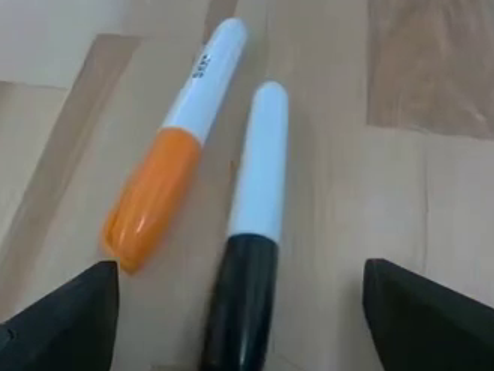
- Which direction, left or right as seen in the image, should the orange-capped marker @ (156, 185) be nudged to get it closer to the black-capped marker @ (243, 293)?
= right
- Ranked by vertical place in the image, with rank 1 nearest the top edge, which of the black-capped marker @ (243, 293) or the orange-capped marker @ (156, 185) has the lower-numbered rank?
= the orange-capped marker
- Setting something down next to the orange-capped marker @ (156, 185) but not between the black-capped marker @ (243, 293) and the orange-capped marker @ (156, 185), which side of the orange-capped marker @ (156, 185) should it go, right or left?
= left
